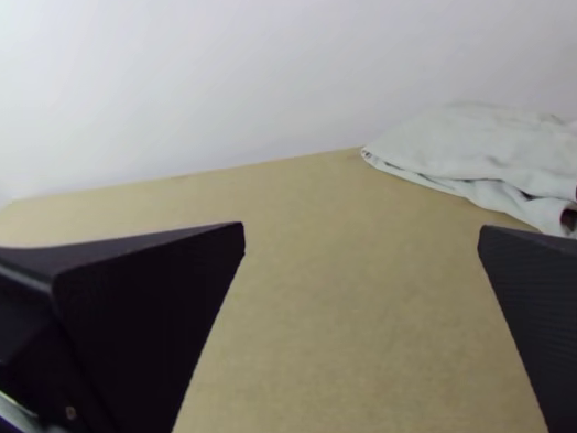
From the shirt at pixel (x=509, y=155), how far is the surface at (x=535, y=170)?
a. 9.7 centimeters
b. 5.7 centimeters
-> b
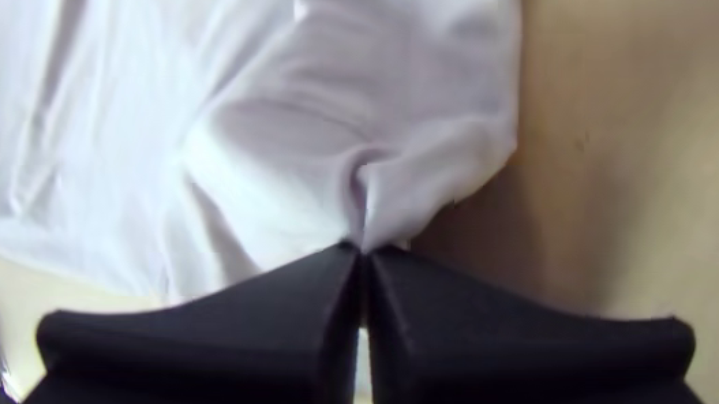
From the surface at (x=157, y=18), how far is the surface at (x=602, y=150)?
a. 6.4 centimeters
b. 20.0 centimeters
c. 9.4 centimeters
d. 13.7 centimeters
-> b
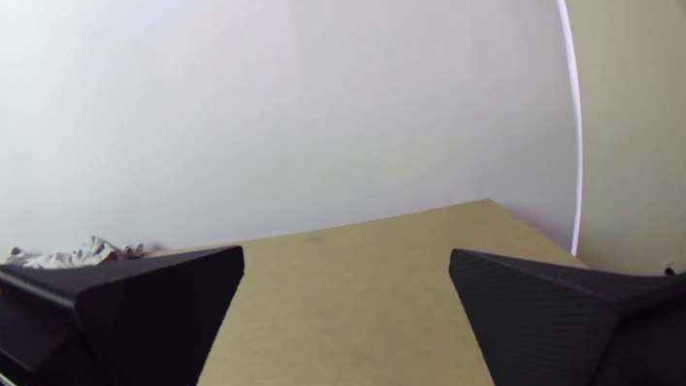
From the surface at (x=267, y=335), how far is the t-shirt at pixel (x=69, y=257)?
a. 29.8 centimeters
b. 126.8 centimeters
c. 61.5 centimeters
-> c
